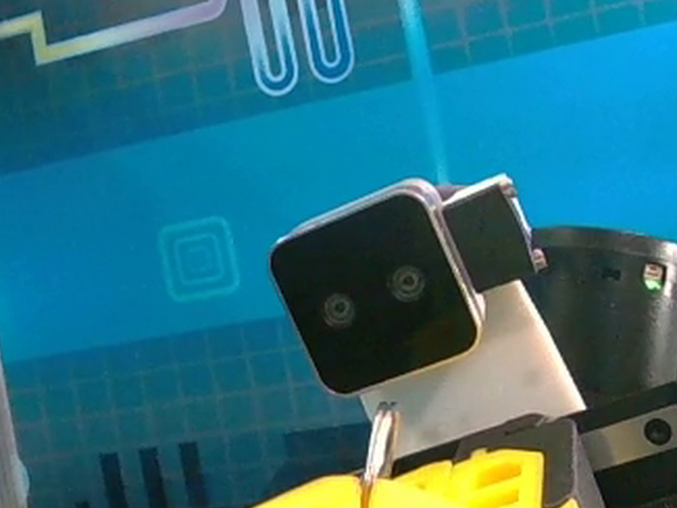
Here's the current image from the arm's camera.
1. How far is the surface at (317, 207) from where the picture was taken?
0.751 metres.
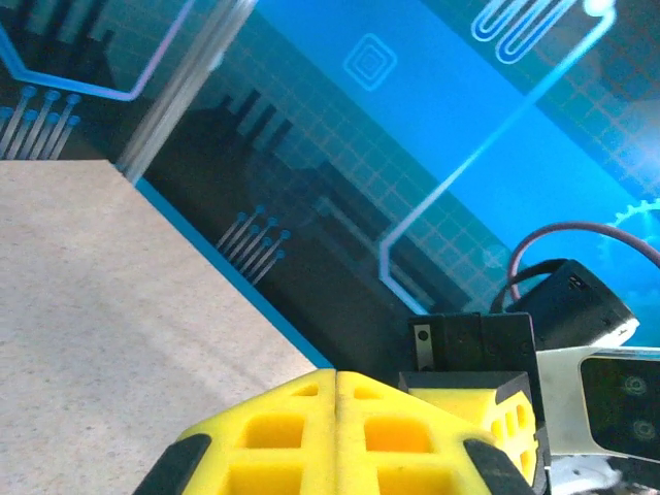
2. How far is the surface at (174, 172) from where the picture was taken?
0.846 metres.
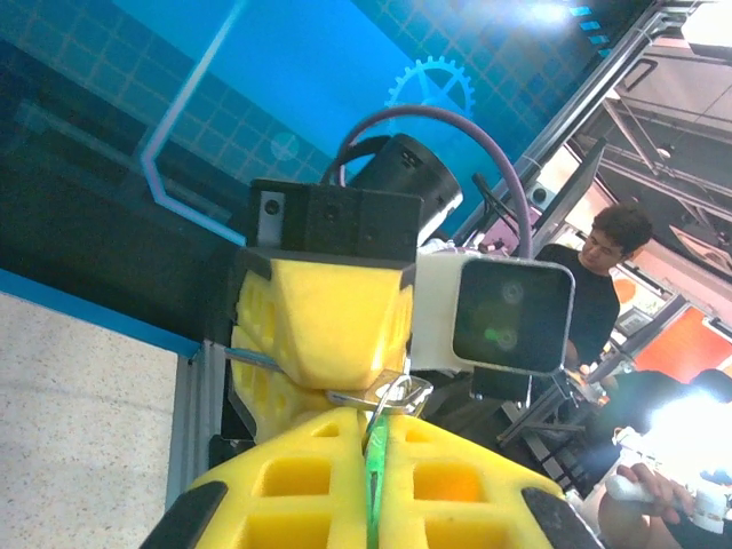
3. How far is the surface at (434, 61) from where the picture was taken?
0.672 metres.
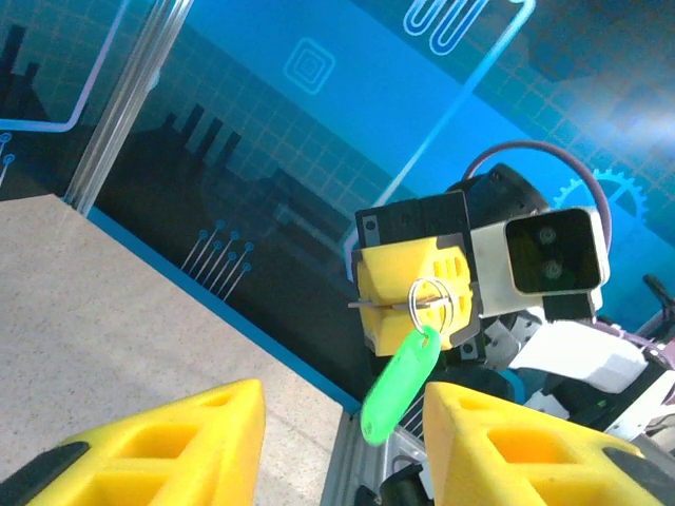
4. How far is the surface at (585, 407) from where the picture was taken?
0.457 metres.
